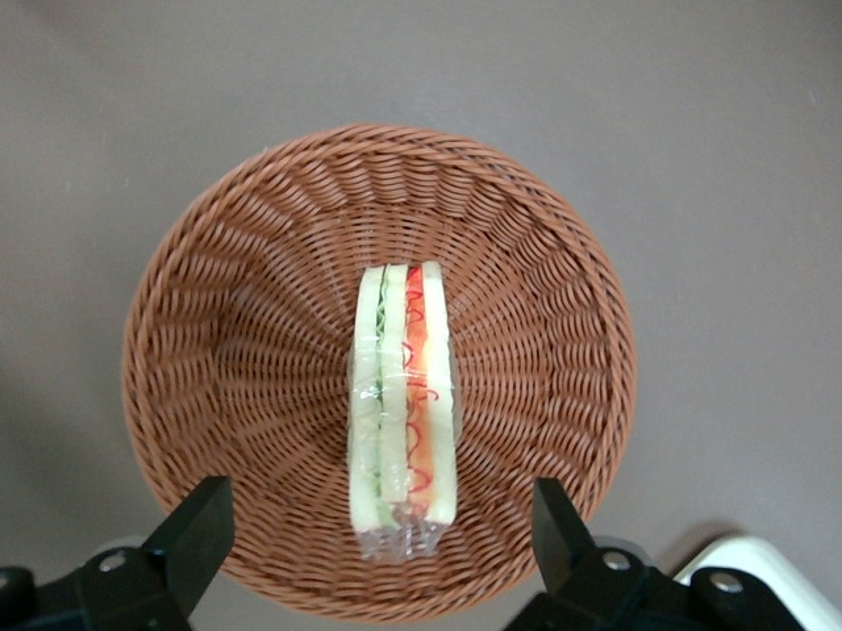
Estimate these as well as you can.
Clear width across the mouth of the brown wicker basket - 272 mm
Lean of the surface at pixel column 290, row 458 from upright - 88°
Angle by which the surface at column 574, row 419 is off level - 65°
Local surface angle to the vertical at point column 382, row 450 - 51°
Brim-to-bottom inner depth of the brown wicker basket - 46 mm
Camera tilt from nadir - 8°
